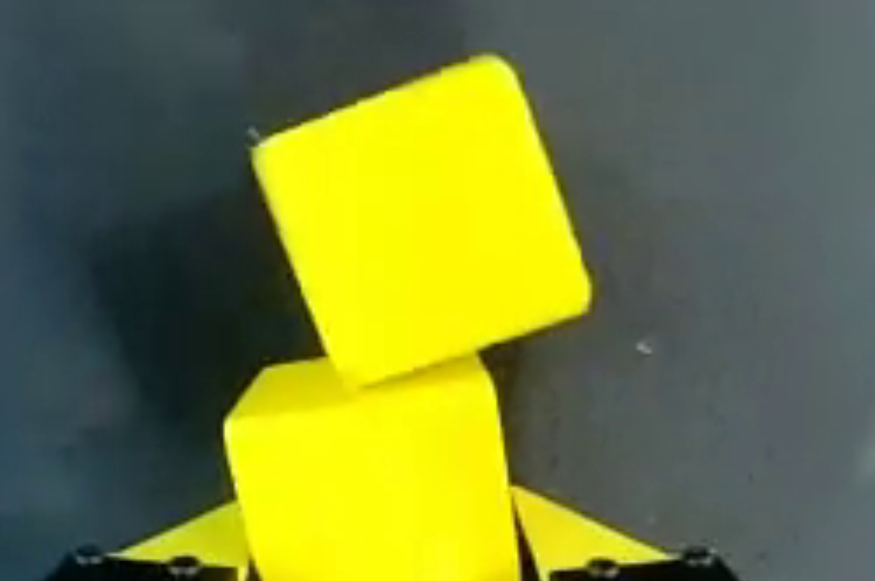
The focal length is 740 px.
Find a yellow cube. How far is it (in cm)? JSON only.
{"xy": [414, 201], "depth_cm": 7.7}
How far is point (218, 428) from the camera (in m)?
0.110
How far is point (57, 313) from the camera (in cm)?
11.1
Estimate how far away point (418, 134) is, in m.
0.075
